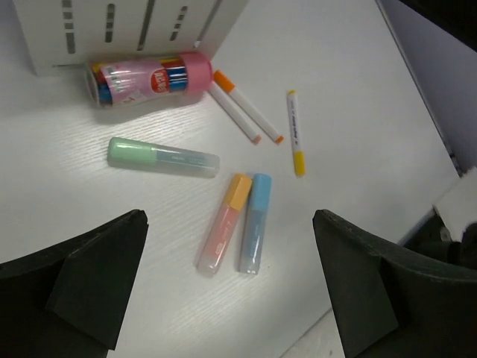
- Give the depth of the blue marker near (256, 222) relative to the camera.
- 339 millimetres
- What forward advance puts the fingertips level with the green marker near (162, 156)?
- 130 millimetres
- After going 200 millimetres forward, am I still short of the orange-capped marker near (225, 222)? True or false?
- False
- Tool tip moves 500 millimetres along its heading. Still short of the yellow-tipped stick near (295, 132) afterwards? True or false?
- False
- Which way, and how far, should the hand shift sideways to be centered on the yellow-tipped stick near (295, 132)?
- 82 millimetres to the right
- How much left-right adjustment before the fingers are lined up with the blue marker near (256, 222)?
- 24 millimetres to the right
